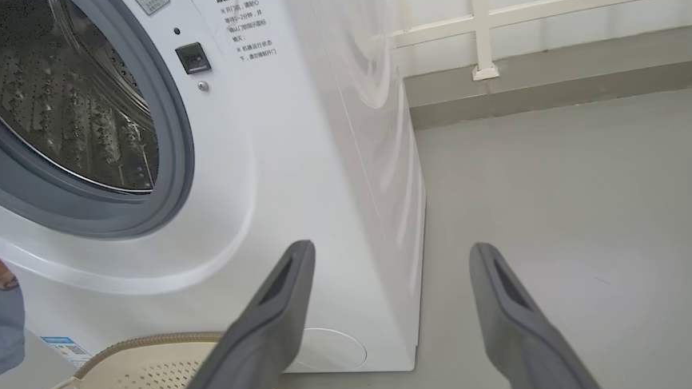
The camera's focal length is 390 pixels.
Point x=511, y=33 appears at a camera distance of 1.132 m.
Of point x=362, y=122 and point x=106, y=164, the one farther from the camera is point x=106, y=164.
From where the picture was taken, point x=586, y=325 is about 0.506 m away.
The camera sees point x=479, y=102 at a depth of 1.029 m.
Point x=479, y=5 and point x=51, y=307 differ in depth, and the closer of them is point x=51, y=307.
